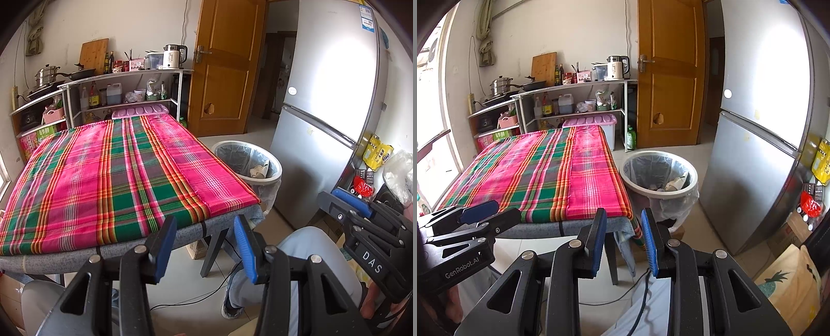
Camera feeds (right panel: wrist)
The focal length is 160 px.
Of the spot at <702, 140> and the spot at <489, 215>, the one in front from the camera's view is the spot at <489, 215>.
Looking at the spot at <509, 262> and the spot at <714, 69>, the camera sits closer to the spot at <509, 262>.
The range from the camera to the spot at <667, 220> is 43 cm.
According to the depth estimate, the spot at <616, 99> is 166 cm from the camera.
